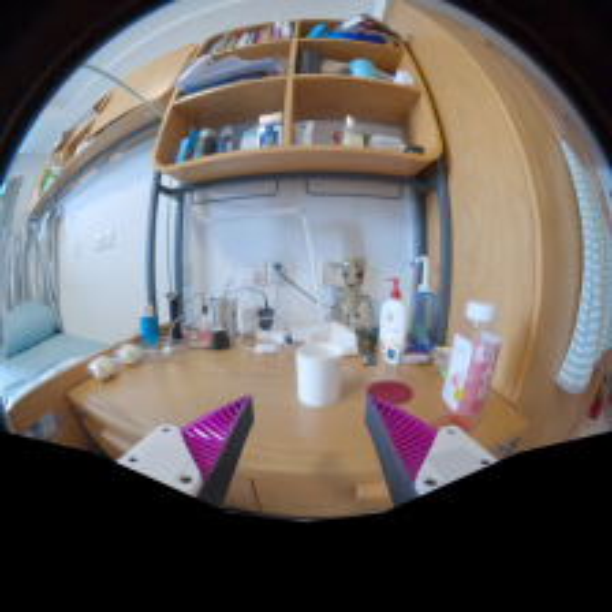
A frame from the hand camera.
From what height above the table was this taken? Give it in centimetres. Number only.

22.6

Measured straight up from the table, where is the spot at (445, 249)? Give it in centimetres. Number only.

27.8

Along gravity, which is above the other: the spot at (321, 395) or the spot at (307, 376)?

spot at (307, 376)

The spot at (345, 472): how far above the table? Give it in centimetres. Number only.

0.0

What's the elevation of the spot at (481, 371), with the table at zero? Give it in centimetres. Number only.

12.0

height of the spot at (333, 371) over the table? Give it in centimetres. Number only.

6.4

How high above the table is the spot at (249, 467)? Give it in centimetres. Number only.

0.0

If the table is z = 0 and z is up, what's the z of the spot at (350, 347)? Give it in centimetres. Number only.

2.6

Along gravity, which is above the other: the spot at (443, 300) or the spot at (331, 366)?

spot at (443, 300)

